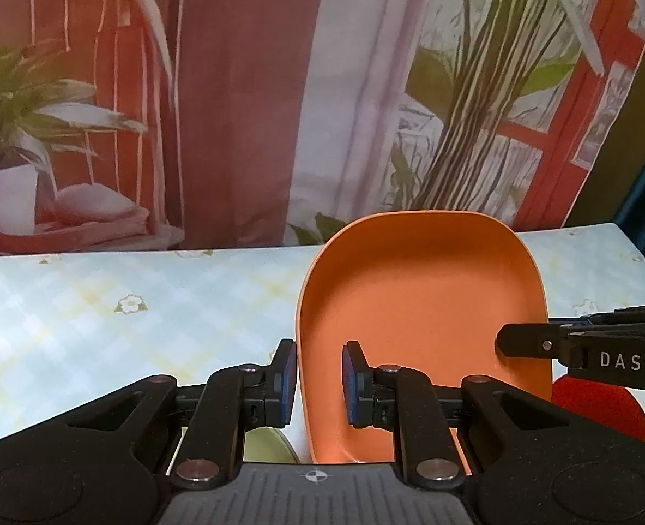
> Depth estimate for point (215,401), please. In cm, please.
~8.5cm
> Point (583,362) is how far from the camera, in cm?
~14.3cm
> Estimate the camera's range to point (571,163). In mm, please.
~441mm
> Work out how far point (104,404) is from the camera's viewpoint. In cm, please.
~7.7cm
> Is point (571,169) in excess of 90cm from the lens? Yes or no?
no
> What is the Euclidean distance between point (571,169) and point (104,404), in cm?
~54.3cm
